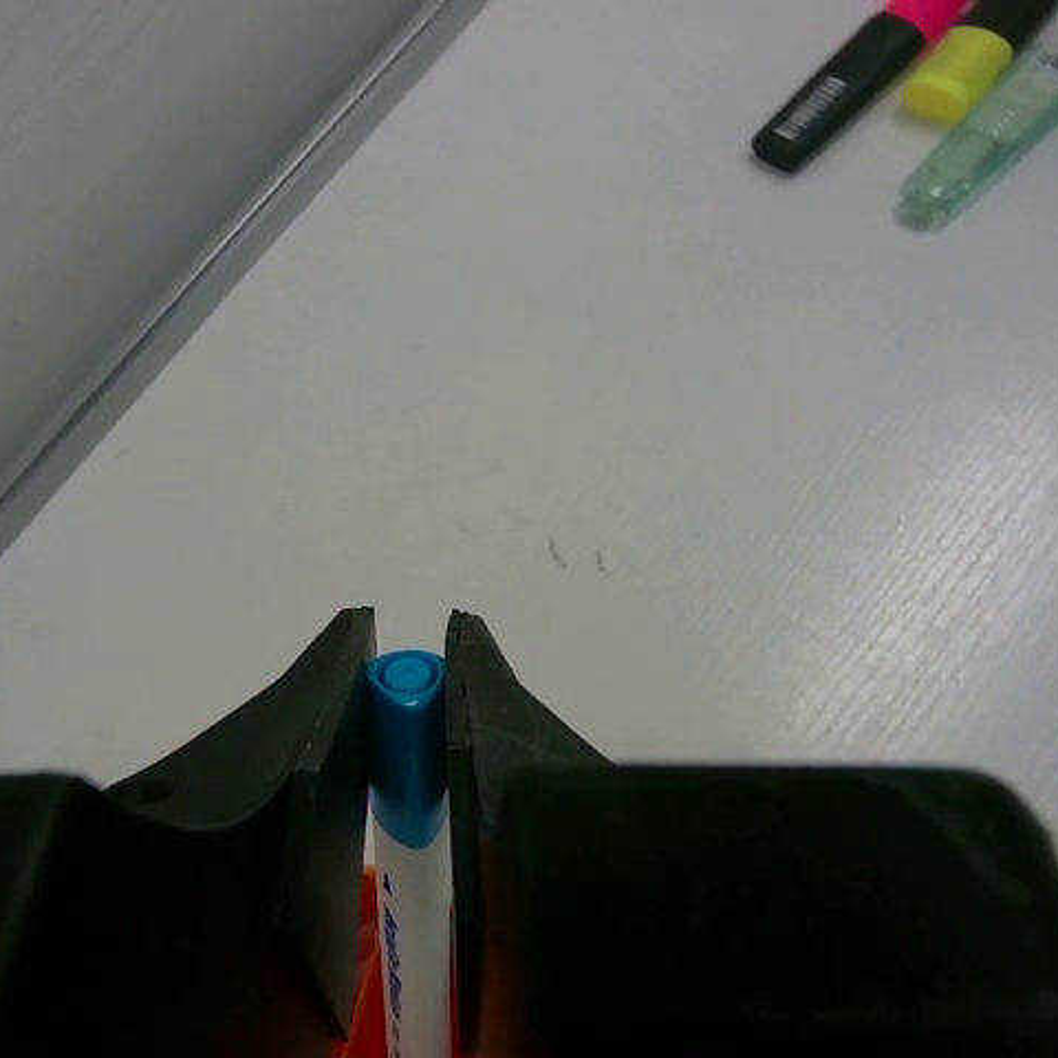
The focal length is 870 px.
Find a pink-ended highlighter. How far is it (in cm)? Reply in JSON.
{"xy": [889, 42], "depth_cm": 34.3}
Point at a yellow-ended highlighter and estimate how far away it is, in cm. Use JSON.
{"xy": [977, 49], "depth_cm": 33.0}
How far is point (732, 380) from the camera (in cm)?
32.6
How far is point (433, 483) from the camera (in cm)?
34.8
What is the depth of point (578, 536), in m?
0.322
